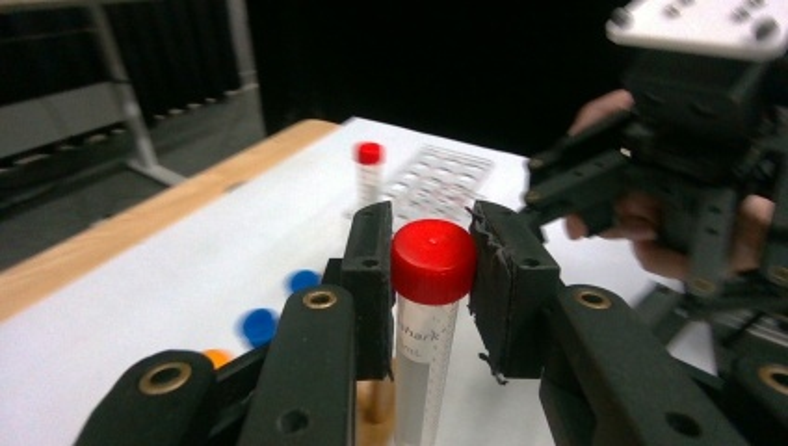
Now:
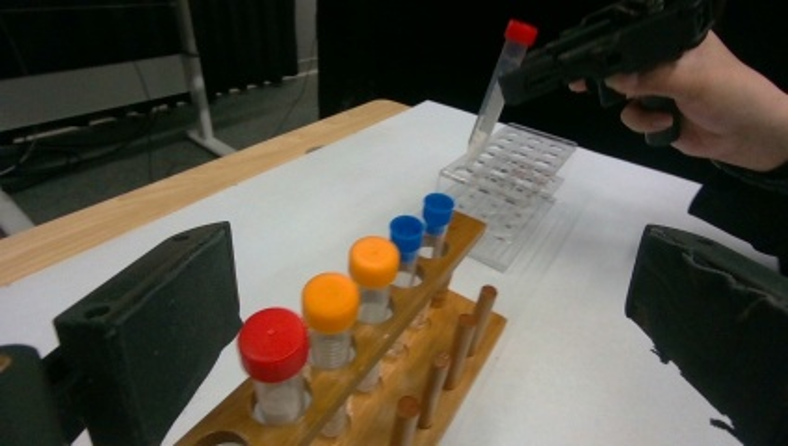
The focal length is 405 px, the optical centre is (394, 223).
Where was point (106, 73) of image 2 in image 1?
[24, 110]
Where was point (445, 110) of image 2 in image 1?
[373, 126]
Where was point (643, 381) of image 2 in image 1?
hidden
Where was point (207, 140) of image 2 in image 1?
[149, 168]
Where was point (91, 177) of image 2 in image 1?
[23, 222]
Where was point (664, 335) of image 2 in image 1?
on the gripper
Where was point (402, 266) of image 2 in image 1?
hidden
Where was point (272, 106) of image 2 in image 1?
[217, 124]
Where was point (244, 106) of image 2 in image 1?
[188, 127]
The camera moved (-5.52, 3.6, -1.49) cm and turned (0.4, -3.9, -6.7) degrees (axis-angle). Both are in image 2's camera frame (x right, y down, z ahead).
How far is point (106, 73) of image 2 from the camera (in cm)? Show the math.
Match in image 1: (24, 110)
Lens distortion: small
With the camera's turn undone = (24, 110) rotated by (-0.4, 3.9, 6.7) degrees = (87, 81)
Parallax in x = 87 - 106 = -19 px
Pixels from centre = 87 - 394 = -307 px
Depth = (focal length × move right - pixels from centre × move ahead) / parallax = (405 × (-5.52) - (-307) × (-1.49)) / (-19) = (-2235.6 - 457.43) / (-19) = -2693.03 / (-19) = 141.7 cm
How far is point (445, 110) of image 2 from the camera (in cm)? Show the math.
Match in image 1: (373, 126)
Lens distortion: small
With the camera's turn undone = (373, 126) rotated by (-0.4, 3.9, 6.7) degrees = (412, 129)
Parallax in x = 412 - 445 = -33 px
Pixels from centre = 412 - 394 = 18 px
Depth = (focal length × move right - pixels from centre × move ahead) / parallax = (405 × (-5.52) - 18 × (-1.49)) / (-33) = (-2235.6 - (-26.82)) / (-33) = -2208.78 / (-33) = 66.9 cm
